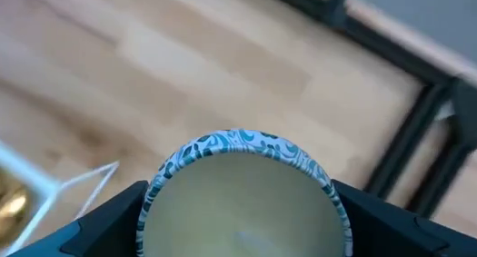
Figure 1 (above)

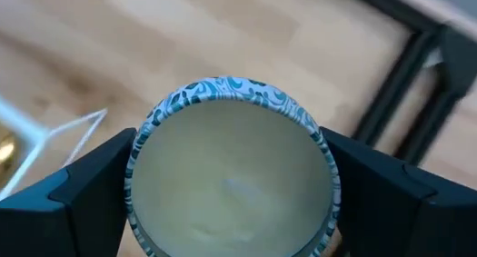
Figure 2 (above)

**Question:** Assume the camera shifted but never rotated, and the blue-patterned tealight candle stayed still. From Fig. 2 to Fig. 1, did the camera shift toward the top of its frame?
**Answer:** yes

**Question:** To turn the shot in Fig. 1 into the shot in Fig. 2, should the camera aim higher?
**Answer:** no

